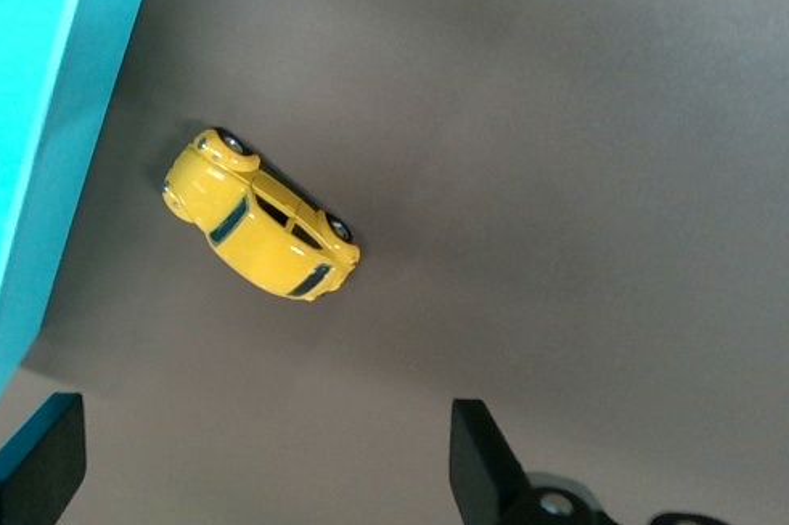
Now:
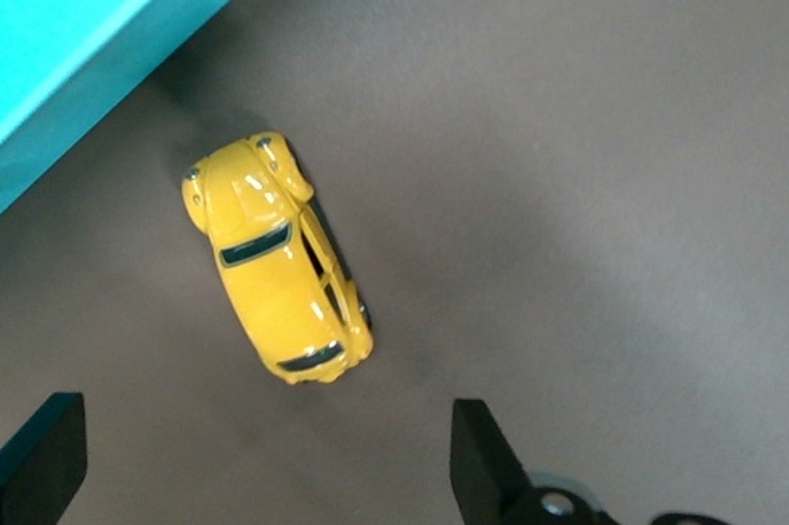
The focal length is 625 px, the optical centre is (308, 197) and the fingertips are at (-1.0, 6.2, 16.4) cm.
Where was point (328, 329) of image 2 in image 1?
[310, 258]
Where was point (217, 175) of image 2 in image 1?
[181, 182]
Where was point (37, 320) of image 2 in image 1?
[121, 326]
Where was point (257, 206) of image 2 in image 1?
[218, 192]
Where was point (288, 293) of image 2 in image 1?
[266, 246]
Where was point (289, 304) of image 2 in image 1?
[271, 254]
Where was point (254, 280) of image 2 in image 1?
[239, 247]
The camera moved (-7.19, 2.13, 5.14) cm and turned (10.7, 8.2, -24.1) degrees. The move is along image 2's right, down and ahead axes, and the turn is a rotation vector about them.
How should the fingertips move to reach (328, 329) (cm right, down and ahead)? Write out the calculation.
Match in image 1: (310, 258)
Lens distortion: small
Corrected for the turn = (310, 258) rotated by (-10.7, -8.2, 24.1) degrees = (169, 354)
Shift in x = 169 - 328 = -159 px
Pixels from centre = 169 - 308 = -139 px
Depth = (focal length * move right - pixels from centre * move ahead) / shift = (625 * (-7.19) - (-139) * 5.14) / (-159) = (-4493.75 - (-714.46)) / (-159) = -3779.29 / (-159) = 23.8 cm
Right of the camera = (x - centre x) * depth / focal length = (328 - 308) * 23.8 / 625 = 0.8 cm
Down from the camera = (y - centre y) * depth / focal length = (329 - 197) * 23.8 / 625 = 5.0 cm
Offset = (right, down, depth) - fingertips = (0.8, 5.0, 23.8) - (-1.0, 6.2, 16.4) = (1.8, -1.2, 7.4) cm
Between the fingers? no
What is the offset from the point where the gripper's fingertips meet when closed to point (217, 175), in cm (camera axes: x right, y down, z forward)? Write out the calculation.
Match in image 1: (181, 182)
Lens distortion: small
Corrected for the turn = (181, 182) rotated by (-10.7, -8.2, 24.1) degrees = (79, 226)
Shift in x = 79 - 217 = -138 px
Pixels from centre = 79 - 308 = -229 px
Depth = (focal length * move right - pixels from centre * move ahead) / shift = (625 * (-7.19) - (-229) * 5.14) / (-138) = (-4493.75 - (-1177.06)) / (-138) = -3316.69 / (-138) = 24.0 cm
Right of the camera = (x - centre x) * depth / focal length = (217 - 308) * 24.0 / 625 = -3.5 cm
Down from the camera = (y - centre y) * depth / focal length = (175 - 197) * 24.0 / 625 = -0.8 cm
Offset = (right, down, depth) - fingertips = (-3.5, -0.8, 24.0) - (-1.0, 6.2, 16.4) = (-2.5, -7.0, 7.6) cm
Between the fingers? no
